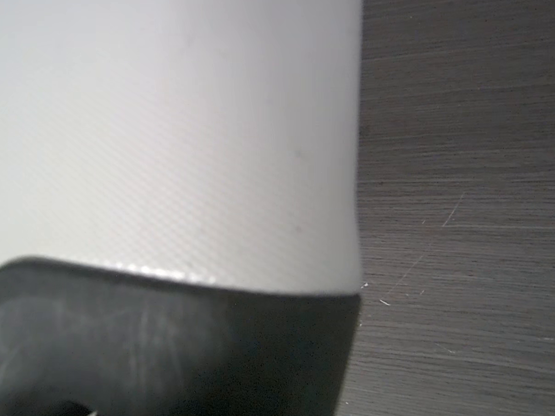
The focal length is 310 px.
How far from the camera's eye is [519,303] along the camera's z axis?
261 millimetres

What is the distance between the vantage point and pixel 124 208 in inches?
1.88

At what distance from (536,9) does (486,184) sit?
0.402 feet

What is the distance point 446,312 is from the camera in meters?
0.261

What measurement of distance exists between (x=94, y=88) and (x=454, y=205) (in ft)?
0.884

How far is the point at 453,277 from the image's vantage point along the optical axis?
0.865 ft

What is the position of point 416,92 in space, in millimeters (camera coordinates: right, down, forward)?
(101, -83, 280)

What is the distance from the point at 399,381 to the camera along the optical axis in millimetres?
255

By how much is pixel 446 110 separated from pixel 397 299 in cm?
13.9

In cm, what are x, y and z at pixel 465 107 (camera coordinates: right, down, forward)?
(13.3, -6.9, 27.8)

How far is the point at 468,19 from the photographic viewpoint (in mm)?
285

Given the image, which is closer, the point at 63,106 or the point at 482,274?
the point at 63,106

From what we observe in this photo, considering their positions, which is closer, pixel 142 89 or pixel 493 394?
pixel 142 89

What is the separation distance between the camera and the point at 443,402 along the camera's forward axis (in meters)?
0.253

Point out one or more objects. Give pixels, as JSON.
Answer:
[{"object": "black wheel housing", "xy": [154, 350]}]

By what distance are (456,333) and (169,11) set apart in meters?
0.276

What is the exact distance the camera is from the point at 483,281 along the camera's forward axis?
0.263 metres
